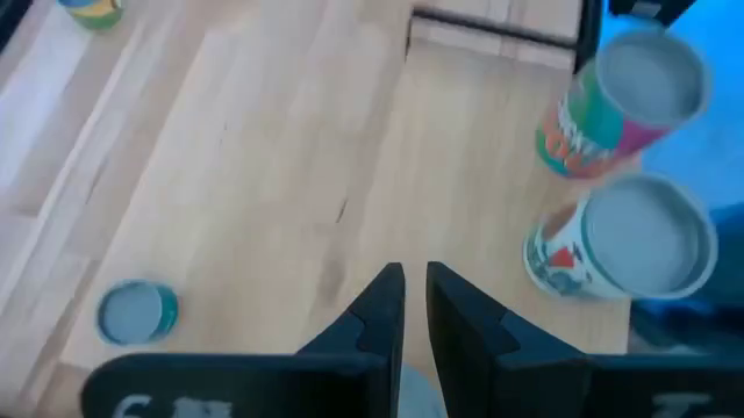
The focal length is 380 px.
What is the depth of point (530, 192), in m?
0.276
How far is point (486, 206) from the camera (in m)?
0.273
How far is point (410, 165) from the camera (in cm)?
28.3
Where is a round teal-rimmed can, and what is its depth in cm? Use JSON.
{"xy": [137, 307], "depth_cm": 37.0}
